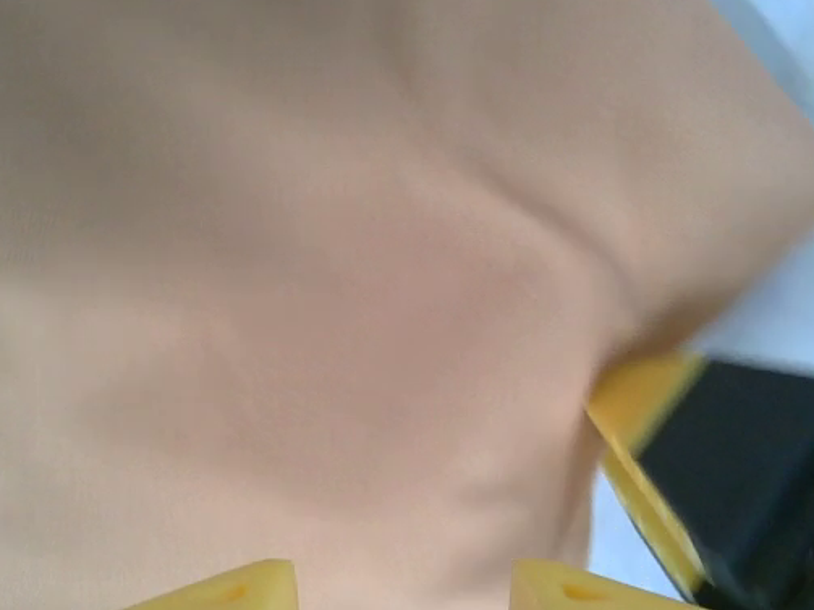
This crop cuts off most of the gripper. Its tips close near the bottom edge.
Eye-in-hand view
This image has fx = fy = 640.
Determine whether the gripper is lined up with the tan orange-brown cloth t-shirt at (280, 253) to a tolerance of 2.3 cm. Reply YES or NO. NO.
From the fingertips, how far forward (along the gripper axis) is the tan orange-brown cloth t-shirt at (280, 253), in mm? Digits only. 81
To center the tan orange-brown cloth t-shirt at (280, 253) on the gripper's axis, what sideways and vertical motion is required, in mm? 29 left / 26 up
